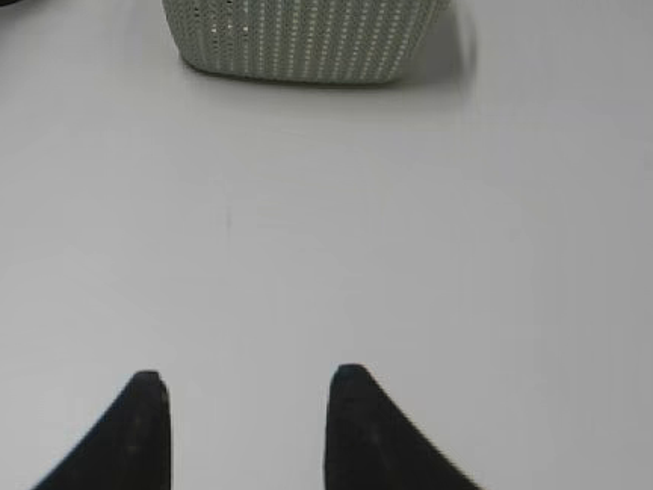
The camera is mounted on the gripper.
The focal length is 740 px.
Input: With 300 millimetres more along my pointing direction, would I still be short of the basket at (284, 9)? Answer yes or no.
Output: yes
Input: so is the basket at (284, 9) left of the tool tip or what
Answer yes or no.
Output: no
